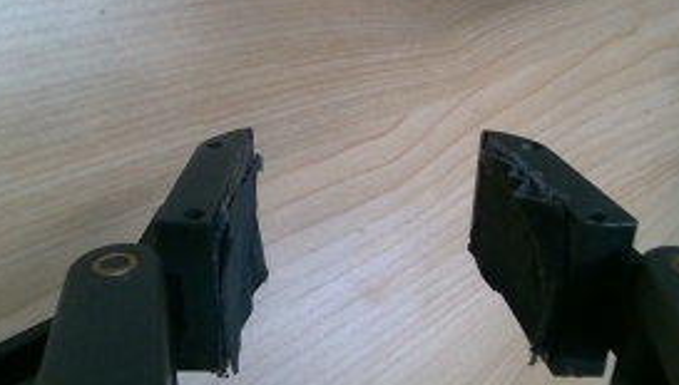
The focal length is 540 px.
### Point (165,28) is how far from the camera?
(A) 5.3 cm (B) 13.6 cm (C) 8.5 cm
(B) 13.6 cm

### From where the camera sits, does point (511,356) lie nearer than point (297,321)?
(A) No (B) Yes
(A) No

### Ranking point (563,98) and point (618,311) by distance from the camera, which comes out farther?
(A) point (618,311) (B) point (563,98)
(B) point (563,98)

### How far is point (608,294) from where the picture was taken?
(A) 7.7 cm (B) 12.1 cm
(A) 7.7 cm

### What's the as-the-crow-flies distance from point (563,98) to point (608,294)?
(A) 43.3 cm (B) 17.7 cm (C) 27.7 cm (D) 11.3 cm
(B) 17.7 cm

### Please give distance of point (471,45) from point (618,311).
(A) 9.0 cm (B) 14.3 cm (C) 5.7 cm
(B) 14.3 cm

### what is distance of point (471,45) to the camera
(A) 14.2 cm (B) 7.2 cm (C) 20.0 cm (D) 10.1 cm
(C) 20.0 cm

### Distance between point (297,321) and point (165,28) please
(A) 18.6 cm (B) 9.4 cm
(B) 9.4 cm

